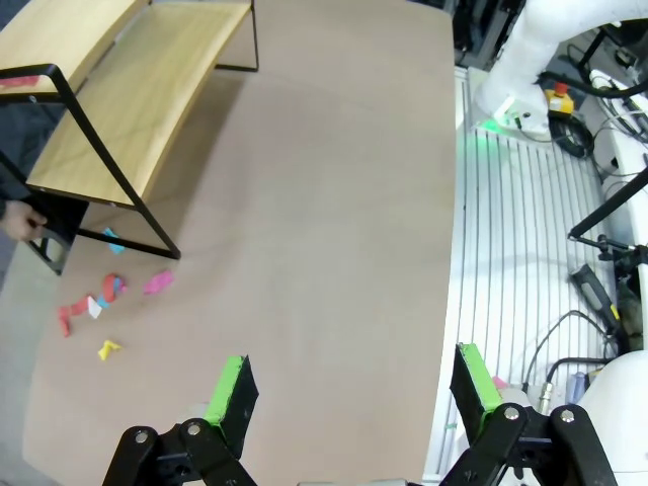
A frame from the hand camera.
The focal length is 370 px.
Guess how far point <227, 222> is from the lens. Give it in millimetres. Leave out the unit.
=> 533
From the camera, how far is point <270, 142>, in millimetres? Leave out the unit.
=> 592
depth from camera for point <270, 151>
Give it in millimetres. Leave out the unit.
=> 586
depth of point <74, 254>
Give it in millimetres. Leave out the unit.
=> 493
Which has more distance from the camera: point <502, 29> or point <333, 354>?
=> point <502, 29>
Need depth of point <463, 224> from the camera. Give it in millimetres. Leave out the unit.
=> 730
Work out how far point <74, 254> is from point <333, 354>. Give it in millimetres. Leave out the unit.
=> 436
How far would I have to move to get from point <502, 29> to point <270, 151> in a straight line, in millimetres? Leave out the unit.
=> 1789
